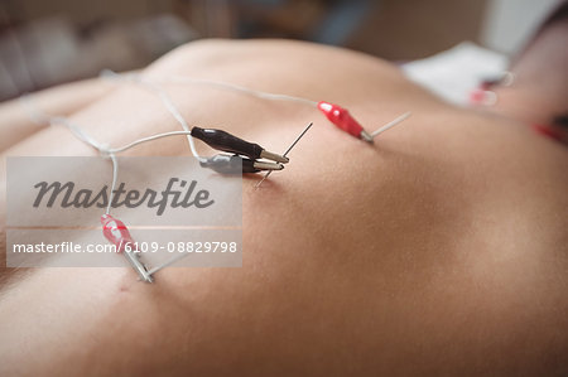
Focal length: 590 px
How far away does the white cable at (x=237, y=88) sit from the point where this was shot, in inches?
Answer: Roughly 11.3 inches.
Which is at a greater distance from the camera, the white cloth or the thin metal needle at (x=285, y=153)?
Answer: The white cloth is deeper.
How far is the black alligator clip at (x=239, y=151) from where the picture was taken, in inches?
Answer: Around 9.0 inches.
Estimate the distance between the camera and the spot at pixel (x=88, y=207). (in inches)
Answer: It's roughly 9.4 inches from the lens.
